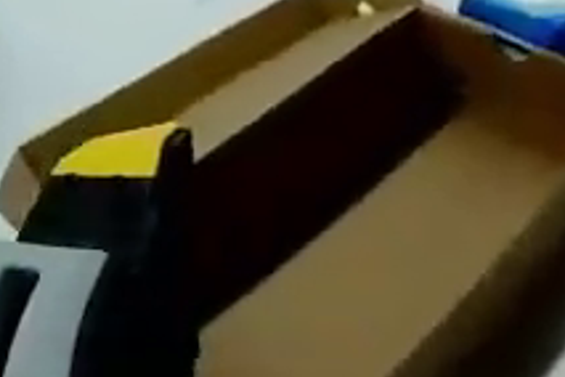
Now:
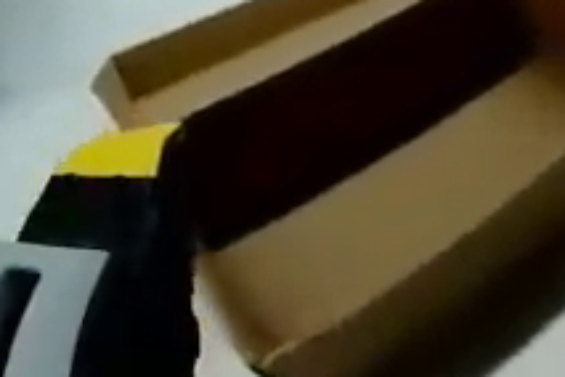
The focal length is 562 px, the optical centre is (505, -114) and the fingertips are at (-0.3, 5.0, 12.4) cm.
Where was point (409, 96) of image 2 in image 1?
[335, 168]
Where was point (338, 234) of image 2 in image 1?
[287, 336]
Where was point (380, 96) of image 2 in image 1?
[303, 174]
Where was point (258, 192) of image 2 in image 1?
[195, 292]
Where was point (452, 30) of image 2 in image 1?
[370, 86]
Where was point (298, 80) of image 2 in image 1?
[215, 163]
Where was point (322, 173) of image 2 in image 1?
[255, 263]
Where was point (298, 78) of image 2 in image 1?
[215, 161]
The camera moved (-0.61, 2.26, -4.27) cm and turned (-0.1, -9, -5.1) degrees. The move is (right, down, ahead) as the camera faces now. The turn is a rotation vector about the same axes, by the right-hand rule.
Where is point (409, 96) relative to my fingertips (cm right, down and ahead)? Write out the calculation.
Same point in image 1: (335, 168)
Lens distortion: too large to triangulate
Estimated depth: about 36.6 cm
Right of the camera: about -6.6 cm
Down from the camera: about 14.5 cm
Offset = (right, down, depth) - fingertips = (-6.6, 14.5, 36.6) - (-0.3, 5.0, 12.4) = (-6.3, 9.5, 24.2) cm
Between the fingers? no
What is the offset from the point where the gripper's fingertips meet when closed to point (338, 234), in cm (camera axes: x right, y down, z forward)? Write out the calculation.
Same point in image 1: (287, 336)
Lens distortion: too large to triangulate
Estimated depth: about 28.0 cm
Right of the camera: about -10.0 cm
Down from the camera: about 20.9 cm
Offset = (right, down, depth) - fingertips = (-10.0, 20.9, 28.0) - (-0.3, 5.0, 12.4) = (-9.7, 15.9, 15.6) cm
Between the fingers? no
